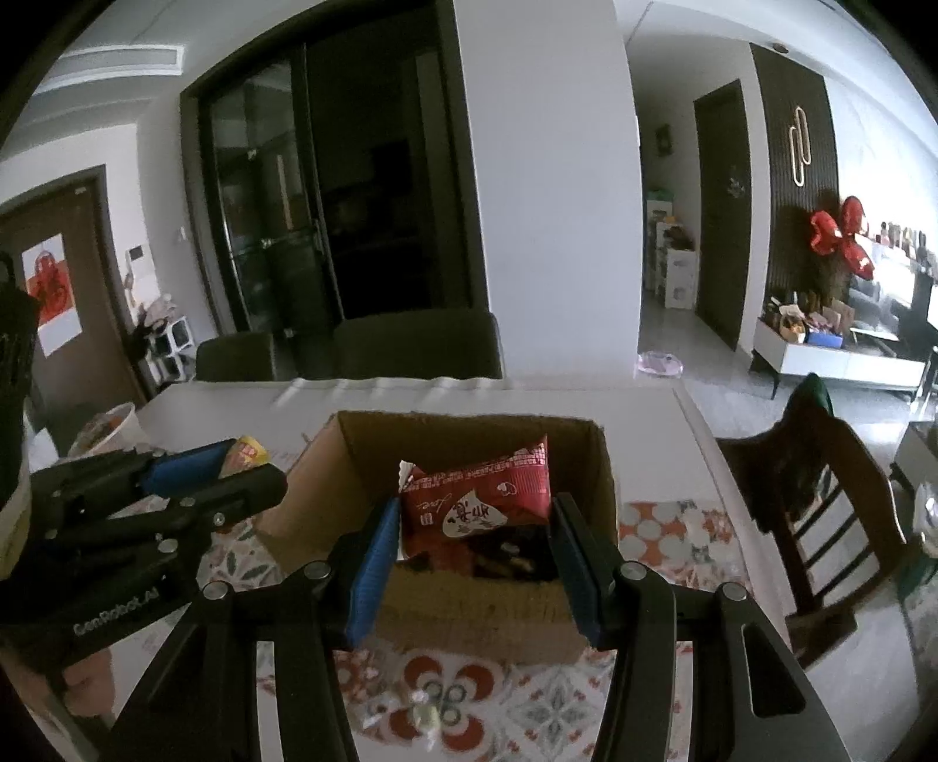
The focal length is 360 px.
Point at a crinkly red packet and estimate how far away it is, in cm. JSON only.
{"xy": [457, 503], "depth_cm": 10.9}
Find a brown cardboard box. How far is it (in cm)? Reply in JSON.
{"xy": [346, 469], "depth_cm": 32.8}
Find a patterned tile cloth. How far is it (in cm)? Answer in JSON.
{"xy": [483, 710], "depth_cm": 20.6}
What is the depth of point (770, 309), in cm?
161.7
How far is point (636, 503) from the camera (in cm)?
37.1
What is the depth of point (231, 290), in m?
1.599
